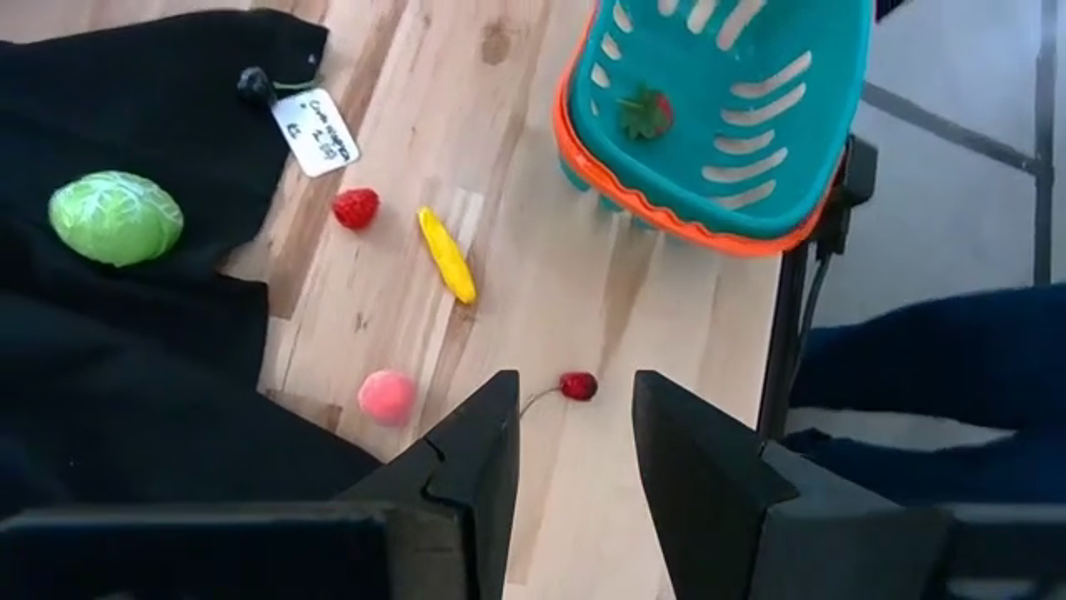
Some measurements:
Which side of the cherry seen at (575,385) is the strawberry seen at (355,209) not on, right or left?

right

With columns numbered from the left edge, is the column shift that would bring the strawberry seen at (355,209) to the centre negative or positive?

positive

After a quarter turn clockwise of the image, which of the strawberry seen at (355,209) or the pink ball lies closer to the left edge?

the pink ball

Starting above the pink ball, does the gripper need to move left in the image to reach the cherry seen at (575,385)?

no

